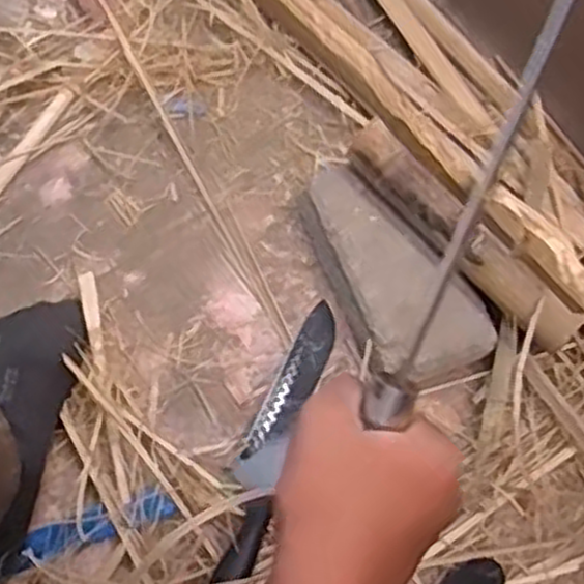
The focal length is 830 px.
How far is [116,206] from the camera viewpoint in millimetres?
796

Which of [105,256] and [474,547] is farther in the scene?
[105,256]

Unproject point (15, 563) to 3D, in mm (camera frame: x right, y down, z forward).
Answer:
(-227, 223, 664)

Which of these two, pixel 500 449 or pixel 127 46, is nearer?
pixel 500 449

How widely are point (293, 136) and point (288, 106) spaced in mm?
34

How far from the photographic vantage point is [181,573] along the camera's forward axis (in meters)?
0.663

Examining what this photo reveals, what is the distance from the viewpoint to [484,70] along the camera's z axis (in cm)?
84.5

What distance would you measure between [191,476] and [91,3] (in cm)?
49.1

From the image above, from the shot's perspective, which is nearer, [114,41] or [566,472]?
[566,472]

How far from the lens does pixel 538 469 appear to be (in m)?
0.705

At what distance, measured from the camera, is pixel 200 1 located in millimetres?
857

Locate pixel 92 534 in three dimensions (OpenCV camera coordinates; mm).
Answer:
(-164, 200, 671)

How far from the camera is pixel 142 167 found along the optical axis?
81.3cm

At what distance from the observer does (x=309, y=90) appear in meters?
0.848

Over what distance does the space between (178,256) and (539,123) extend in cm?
36.6

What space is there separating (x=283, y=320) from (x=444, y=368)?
153 mm

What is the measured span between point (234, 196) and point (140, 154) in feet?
0.337

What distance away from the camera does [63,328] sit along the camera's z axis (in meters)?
0.716

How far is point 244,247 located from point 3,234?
229 mm

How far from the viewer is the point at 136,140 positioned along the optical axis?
822mm

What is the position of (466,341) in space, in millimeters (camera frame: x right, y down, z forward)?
(150, 43, 717)
